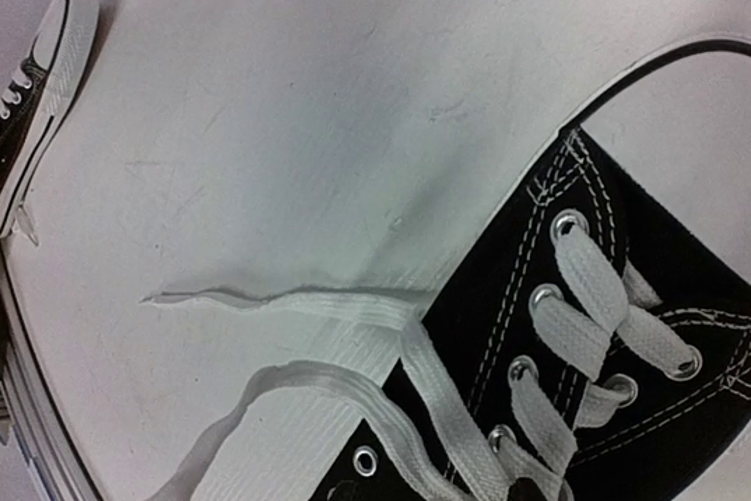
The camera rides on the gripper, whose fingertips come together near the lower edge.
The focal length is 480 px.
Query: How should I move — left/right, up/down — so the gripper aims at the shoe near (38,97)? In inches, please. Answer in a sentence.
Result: The planar move that aligns the end effector with the shoe near (38,97) is 11.5 in to the left and 3.1 in up.
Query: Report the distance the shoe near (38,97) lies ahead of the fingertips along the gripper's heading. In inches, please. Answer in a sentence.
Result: Projected onto the approach axis, the distance from the fingertips to the shoe near (38,97) comes to 8.5 in.
